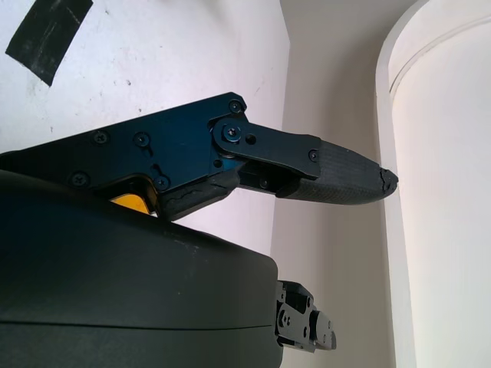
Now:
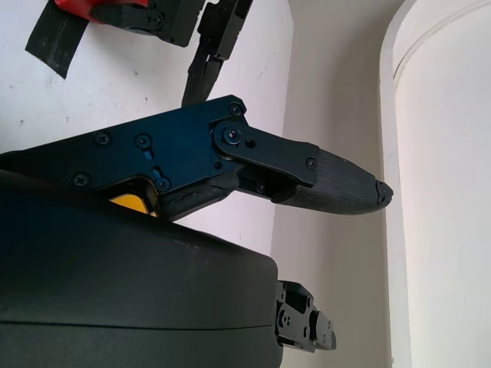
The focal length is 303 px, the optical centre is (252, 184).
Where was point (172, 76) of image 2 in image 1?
[167, 87]
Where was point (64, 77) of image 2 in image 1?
[49, 84]
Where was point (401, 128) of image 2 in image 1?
[399, 143]
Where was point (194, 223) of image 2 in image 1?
hidden
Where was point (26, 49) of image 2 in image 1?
[7, 52]
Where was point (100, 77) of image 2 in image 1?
[89, 85]
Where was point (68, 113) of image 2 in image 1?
[53, 122]
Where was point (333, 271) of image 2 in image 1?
[335, 291]
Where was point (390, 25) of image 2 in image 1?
[385, 43]
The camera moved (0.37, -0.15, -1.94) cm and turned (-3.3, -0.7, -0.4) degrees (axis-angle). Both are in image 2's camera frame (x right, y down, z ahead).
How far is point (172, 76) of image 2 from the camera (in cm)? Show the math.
In image 1: (167, 87)
Lens distortion: small
Without the rotation = (167, 87) rotated by (3.3, 0.7, 0.4) degrees = (170, 67)
Shift in y = 67 − 76 = -9 px, too small to triangulate
Estimated depth ≈ 34.2 cm
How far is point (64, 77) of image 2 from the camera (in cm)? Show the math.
In image 1: (49, 84)
Lens distortion: small
Without the rotation = (49, 84) rotated by (3.3, 0.7, 0.4) degrees = (51, 64)
Shift in x = 51 − 64 = -13 px
Pixels from centre = 51 − 252 = -201 px
Depth = (focal length × move right − pixels from centre × move ahead) ÷ shift = (303 × 0.37 − (-201) × (-1.94)) ÷ (-13) = (112.11 − 389.94) ÷ (-13) = -277.83 ÷ (-13) = 21.4 cm
